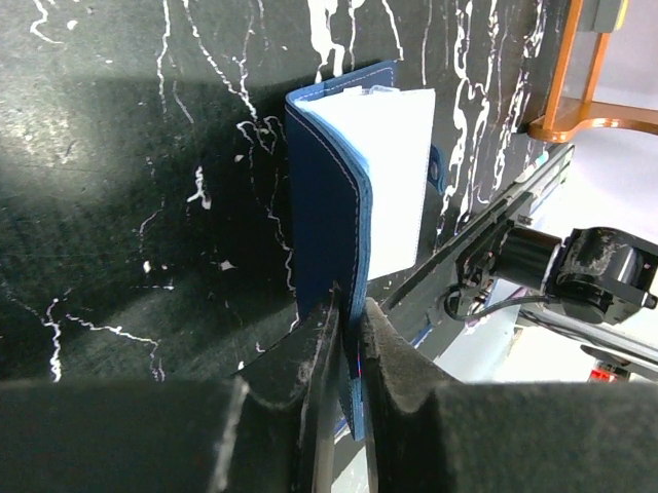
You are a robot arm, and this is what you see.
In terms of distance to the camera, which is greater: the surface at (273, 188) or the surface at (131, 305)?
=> surface at (273, 188)
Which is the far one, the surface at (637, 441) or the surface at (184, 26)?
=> surface at (184, 26)
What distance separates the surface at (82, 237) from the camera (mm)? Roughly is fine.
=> 131
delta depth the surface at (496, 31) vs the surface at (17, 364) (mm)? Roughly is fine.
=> 184
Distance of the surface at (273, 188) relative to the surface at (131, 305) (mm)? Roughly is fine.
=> 71
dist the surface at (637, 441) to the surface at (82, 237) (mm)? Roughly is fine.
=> 138
